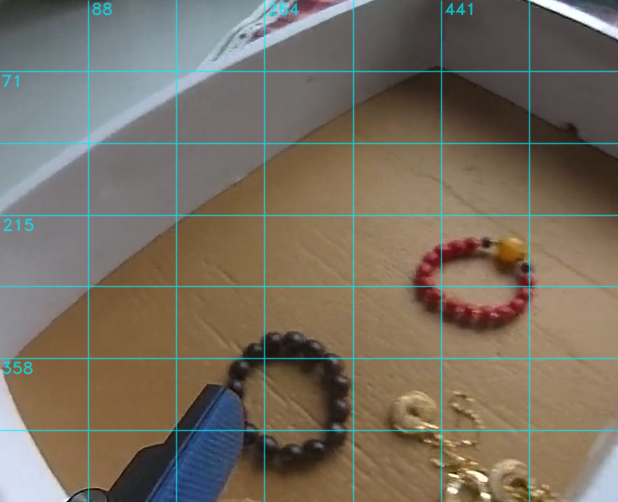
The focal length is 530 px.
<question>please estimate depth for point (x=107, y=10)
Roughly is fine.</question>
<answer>0.68 meters</answer>
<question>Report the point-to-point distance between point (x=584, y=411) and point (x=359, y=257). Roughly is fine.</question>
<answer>0.17 meters</answer>
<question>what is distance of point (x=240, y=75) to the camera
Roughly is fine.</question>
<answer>0.33 meters</answer>
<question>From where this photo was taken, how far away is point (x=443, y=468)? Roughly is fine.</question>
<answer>0.24 meters</answer>
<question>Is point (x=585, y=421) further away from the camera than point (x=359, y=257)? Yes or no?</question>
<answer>No</answer>
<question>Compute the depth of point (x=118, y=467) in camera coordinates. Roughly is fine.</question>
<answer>0.27 meters</answer>
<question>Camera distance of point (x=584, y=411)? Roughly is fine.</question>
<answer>0.25 meters</answer>
